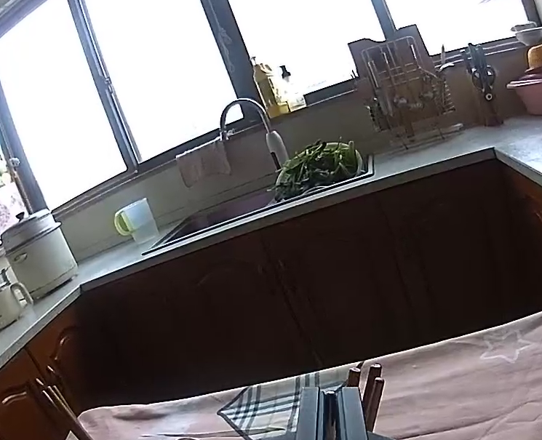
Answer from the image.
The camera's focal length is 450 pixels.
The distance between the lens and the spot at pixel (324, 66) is 6.1 feet.
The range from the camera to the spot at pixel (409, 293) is 4.2 feet.
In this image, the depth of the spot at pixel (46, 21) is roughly 6.7 feet.
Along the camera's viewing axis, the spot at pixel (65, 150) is 7.3 feet out.
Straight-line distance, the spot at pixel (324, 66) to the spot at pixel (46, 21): 5.0 feet.
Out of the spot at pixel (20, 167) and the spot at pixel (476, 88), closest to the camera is the spot at pixel (476, 88).
